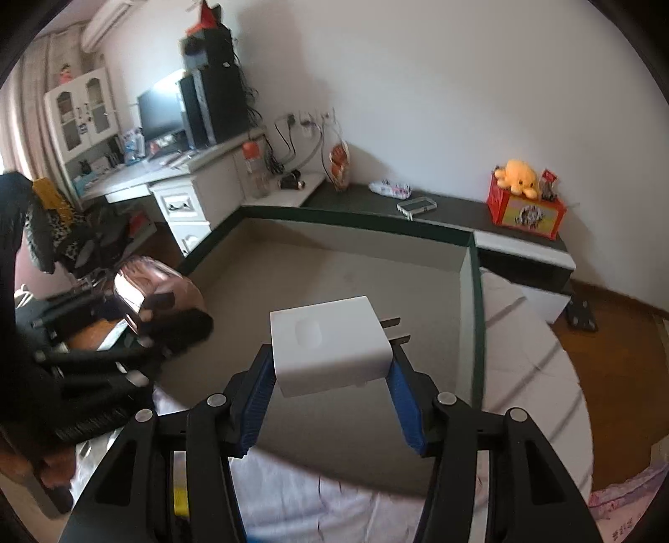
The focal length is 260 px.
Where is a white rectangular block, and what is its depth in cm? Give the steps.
Position in the image: (328, 346)
Edges: (273, 355), (385, 336)
Size in the image = sqrt((385 - 273)**2 + (355 - 336)**2) = 114 px
True size ~ 4.7 cm
Depth = focal length * true size / size in the image = 260 * 4.7 / 114 = 10.7 cm
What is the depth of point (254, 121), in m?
1.062
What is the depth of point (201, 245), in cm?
25.5
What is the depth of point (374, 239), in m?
0.273
